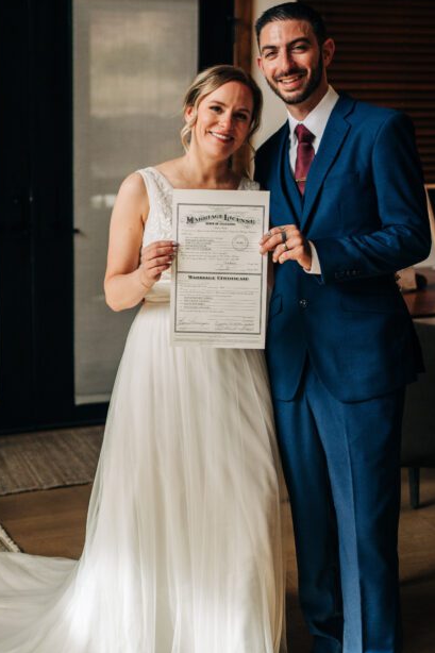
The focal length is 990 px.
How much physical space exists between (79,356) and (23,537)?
1.41 metres

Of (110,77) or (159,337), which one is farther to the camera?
(110,77)

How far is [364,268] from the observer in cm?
226

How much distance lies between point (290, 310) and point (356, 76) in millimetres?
3048

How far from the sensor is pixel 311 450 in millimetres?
2552

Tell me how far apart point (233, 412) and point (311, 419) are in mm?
196

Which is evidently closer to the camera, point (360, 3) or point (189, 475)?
point (189, 475)

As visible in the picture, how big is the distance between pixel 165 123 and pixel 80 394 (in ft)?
4.61

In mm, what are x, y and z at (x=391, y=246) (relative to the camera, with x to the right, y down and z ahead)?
(393, -181, 2251)

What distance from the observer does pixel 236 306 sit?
2.36m

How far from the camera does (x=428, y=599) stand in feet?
10.8

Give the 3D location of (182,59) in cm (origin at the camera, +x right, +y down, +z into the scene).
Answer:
(-17, -132, 484)

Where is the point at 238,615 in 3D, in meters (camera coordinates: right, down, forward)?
(0.05, 0.73, 2.55)

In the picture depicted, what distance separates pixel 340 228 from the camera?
2.33 m

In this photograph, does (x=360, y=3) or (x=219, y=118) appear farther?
(x=360, y=3)

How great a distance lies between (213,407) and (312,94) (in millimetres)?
816

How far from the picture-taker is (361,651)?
2.45m

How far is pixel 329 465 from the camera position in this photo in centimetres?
248

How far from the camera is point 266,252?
2.33 m

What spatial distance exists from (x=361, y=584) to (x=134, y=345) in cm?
81

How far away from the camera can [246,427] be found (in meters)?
2.56
